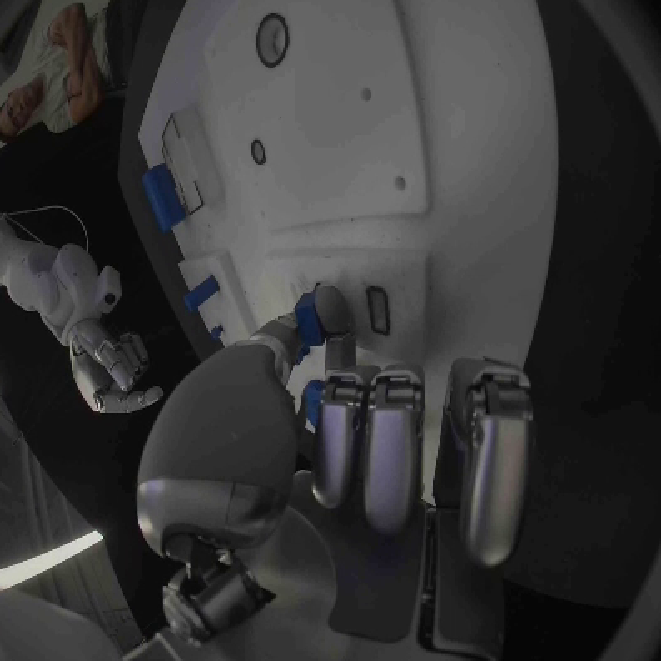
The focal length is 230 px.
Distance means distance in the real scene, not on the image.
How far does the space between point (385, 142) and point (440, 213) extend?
32 millimetres

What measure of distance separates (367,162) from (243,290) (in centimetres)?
17.0

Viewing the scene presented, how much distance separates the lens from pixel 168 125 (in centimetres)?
12.1

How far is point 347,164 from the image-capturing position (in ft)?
0.289

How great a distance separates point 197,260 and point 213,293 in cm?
4.4

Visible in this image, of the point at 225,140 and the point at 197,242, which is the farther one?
the point at 197,242

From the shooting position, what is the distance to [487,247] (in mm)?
78

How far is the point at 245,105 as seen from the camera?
98 millimetres

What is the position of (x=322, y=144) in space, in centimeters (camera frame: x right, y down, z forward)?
(-0.2, -6.7, 8.9)

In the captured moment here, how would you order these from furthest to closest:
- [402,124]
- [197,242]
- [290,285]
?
1. [197,242]
2. [290,285]
3. [402,124]

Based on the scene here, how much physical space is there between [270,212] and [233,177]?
0.160 feet

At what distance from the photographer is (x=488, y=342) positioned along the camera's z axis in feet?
0.312

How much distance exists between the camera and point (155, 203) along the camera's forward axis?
183mm

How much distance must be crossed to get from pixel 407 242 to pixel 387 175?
27 mm

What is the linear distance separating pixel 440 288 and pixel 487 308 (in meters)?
0.023

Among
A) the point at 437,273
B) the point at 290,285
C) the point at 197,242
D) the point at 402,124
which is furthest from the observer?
the point at 197,242

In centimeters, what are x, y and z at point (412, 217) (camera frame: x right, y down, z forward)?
(3.6, -4.0, 9.2)

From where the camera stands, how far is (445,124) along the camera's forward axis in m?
0.065

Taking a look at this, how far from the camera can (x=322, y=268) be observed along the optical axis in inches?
5.05

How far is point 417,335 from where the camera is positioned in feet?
0.361

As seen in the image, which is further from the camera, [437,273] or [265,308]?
[265,308]

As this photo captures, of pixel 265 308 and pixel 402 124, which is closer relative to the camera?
pixel 402 124

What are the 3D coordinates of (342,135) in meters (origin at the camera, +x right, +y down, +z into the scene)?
(0.006, -0.065, 0.082)
